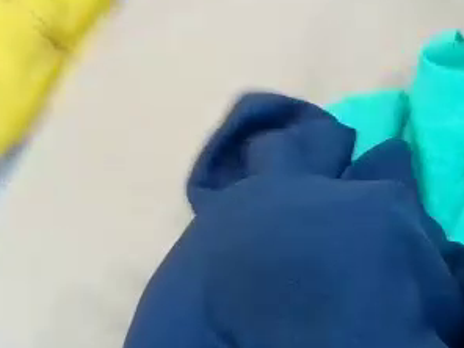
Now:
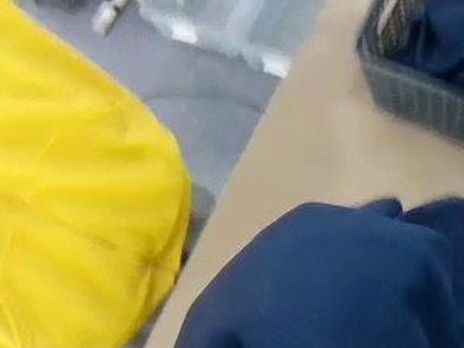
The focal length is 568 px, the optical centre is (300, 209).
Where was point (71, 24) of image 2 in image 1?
out of view
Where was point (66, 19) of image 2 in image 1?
out of view
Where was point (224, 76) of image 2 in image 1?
out of view
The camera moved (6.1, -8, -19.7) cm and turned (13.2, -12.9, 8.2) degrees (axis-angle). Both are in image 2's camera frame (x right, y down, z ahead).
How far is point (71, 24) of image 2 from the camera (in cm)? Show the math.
Match in image 1: out of view, so can't triangulate
Depth ~ 206.9 cm
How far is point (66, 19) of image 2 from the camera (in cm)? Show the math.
Match in image 1: out of view, so can't triangulate
Depth ~ 208.3 cm
